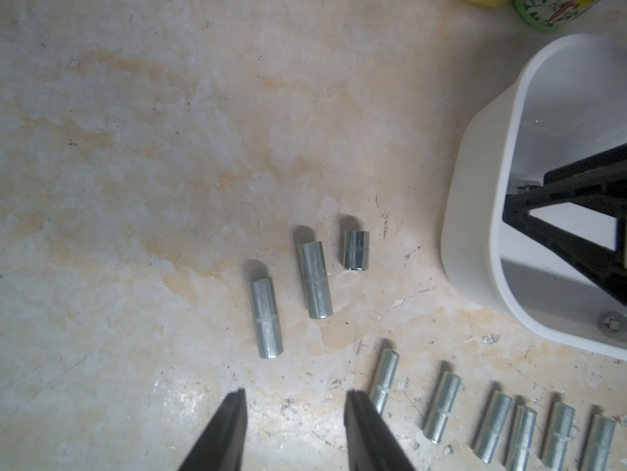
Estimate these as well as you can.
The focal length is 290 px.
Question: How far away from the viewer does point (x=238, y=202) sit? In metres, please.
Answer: 0.198 metres

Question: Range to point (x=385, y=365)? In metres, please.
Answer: 0.201 metres

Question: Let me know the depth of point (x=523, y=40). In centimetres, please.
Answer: 24.3 centimetres

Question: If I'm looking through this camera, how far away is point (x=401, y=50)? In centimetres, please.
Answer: 22.5 centimetres

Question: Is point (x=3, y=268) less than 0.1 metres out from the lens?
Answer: no

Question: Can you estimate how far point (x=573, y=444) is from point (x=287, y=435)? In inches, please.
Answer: 9.1 inches

